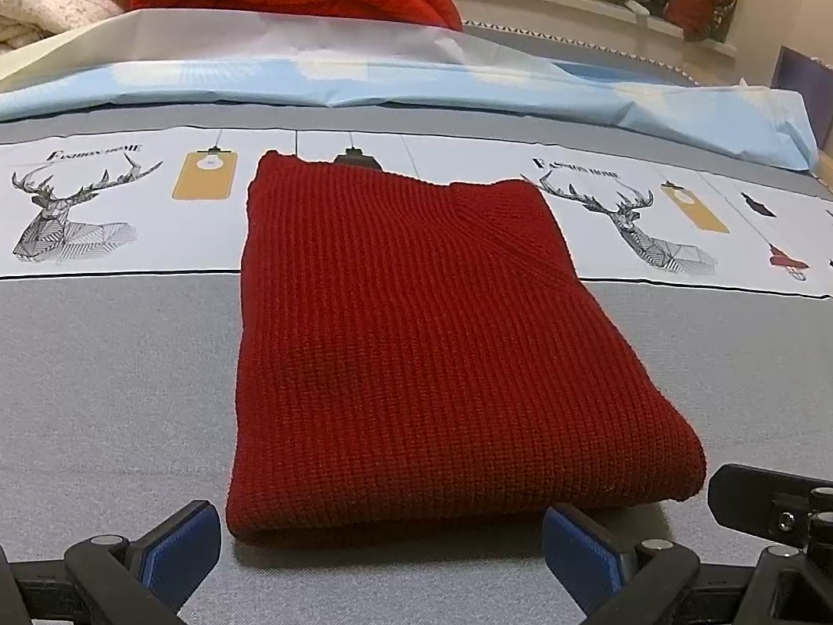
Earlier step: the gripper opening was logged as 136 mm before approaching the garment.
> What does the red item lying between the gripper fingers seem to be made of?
It seems to be made of ribbed knitted yarn.
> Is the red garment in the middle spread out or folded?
The red garment is folded into a neat bundle.
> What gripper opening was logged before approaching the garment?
The logged gripper opening was 136 mm.
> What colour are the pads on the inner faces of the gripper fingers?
The pads on the gripper fingers are blue.
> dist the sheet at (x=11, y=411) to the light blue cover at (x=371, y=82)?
74.1 cm
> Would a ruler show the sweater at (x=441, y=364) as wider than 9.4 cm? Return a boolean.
true
